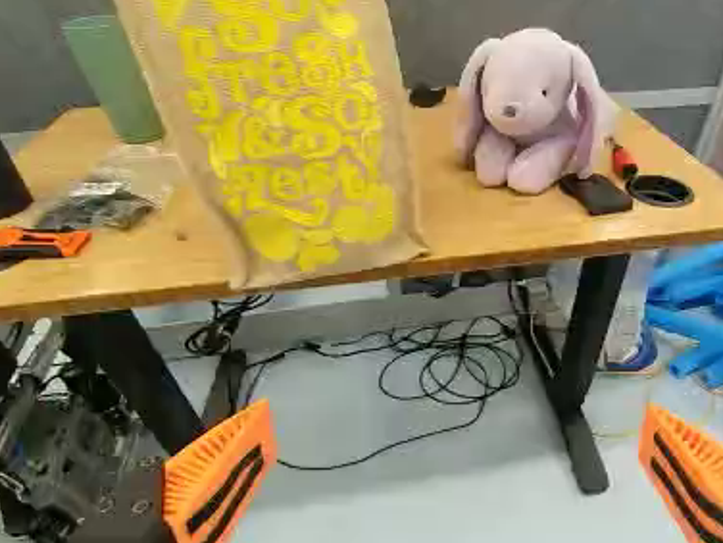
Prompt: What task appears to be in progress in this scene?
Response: A gripper appears to be positioned before a cluttered desk, possibly in order to handle an item on it, although its exact task is not evident.

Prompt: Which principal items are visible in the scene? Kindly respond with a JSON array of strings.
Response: ["wooden desk", "tan bag with yellow lettering", "plush rabbit", "green cylindrical container", "clear plastic bag", "black cables", "orange gripper fingers", "blue tubular objects"]

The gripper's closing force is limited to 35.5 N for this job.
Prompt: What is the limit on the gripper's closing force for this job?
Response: 35.5 N

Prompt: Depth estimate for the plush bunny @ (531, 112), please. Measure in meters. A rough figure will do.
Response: 0.55 meters

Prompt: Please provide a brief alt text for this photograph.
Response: Orange gripper fingers are seen in front of a wooden desk holding several objects, with cables on the floor below.

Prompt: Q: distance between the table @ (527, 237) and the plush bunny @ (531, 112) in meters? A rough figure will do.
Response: 0.16 meters

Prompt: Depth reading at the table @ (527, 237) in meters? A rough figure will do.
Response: 0.53 meters

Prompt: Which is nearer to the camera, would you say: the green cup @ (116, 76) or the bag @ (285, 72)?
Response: The bag

